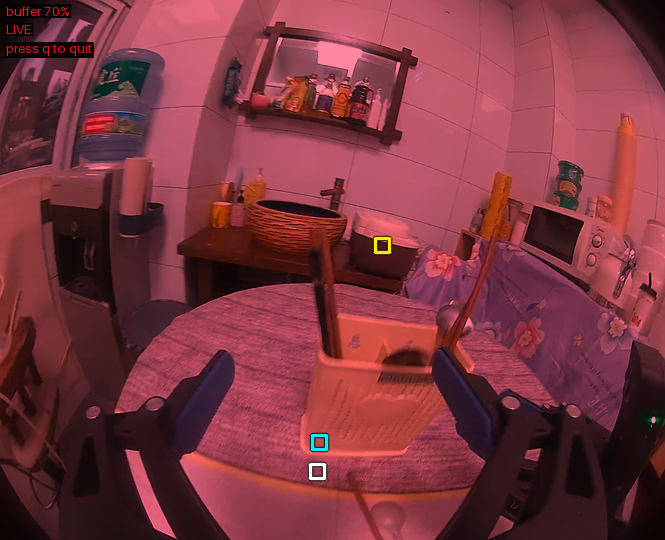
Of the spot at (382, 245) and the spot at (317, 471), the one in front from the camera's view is the spot at (317, 471).
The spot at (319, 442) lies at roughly 9.1 in from the camera.
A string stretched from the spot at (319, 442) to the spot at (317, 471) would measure 1.5 in.
